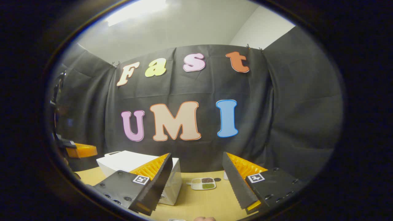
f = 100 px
dist the food tray at x=202, y=183 to pixel x=218, y=40? 2.555 metres
How far is pixel x=173, y=74 from me, looking through this camera? 0.773 metres
Give me the depth of the food tray at x=202, y=183. 0.500 metres
Say the depth of pixel x=218, y=174. 0.632 metres
Which is the closer of the two, pixel x=218, y=40 or pixel x=263, y=84? Pixel x=263, y=84
Say the depth of pixel x=184, y=151. 0.689 metres
Length of the straight line joining pixel x=263, y=84 and pixel x=137, y=91? 1.140 metres
